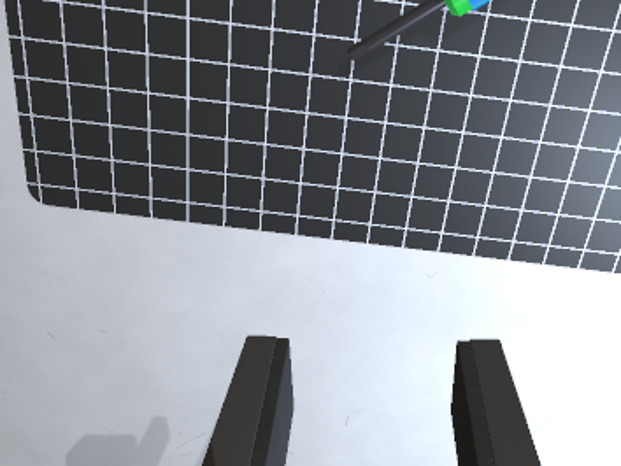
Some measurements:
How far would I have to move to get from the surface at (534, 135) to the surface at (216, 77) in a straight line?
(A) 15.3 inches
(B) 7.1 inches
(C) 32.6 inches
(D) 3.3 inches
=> (B) 7.1 inches
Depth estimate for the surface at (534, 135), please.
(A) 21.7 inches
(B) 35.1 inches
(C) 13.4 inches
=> (C) 13.4 inches
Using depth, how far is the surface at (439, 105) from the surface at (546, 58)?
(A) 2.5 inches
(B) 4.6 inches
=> (A) 2.5 inches
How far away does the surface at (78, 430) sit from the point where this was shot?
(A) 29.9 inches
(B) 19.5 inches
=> (B) 19.5 inches
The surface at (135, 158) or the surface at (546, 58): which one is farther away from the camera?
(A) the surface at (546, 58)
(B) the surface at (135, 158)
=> (B) the surface at (135, 158)
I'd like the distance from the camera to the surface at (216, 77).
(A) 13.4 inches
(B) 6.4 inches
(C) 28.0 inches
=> (A) 13.4 inches
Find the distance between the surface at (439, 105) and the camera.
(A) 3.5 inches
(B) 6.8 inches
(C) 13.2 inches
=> (C) 13.2 inches
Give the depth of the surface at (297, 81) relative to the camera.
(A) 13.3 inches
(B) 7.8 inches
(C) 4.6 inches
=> (A) 13.3 inches
